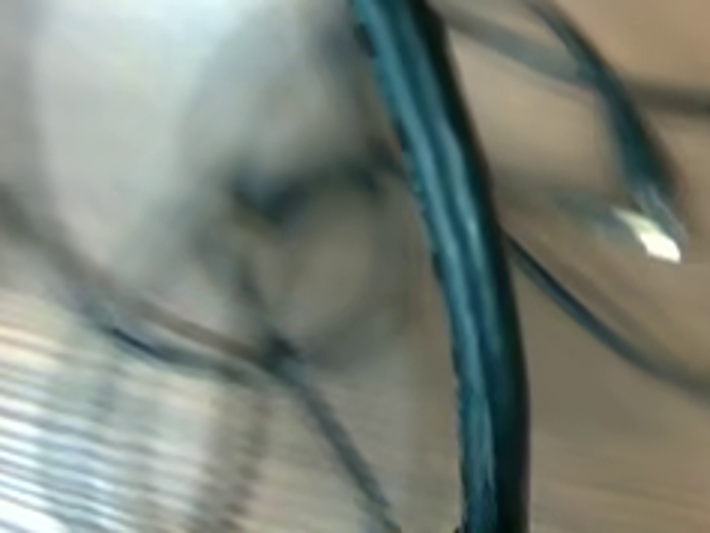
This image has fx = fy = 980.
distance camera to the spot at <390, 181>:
0.36 metres
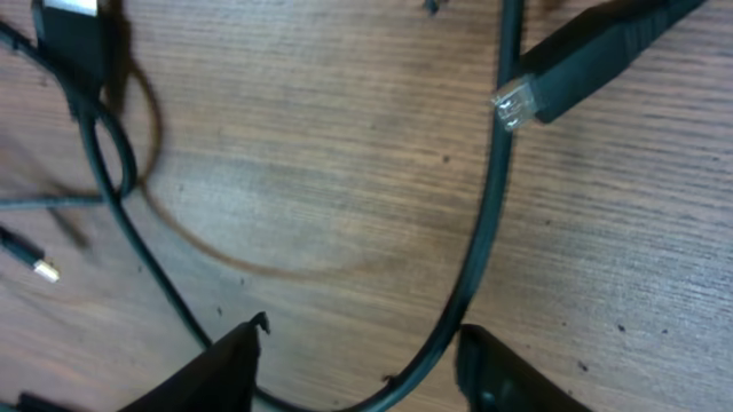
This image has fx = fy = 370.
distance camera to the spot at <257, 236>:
0.17 metres
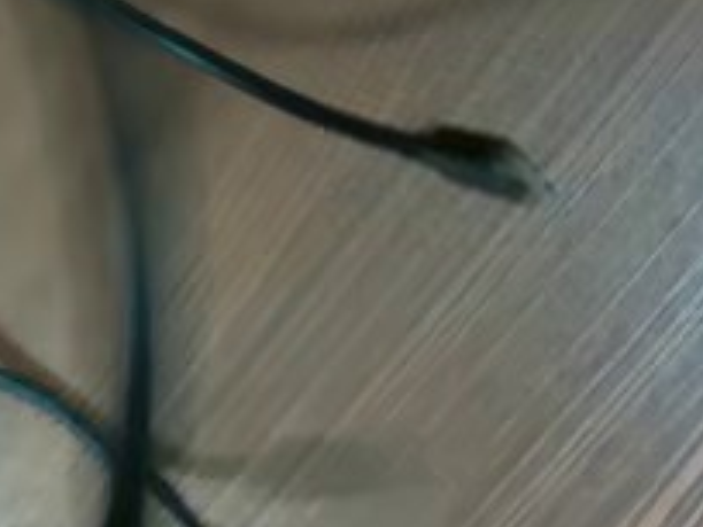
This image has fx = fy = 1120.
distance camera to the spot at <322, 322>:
0.30 metres
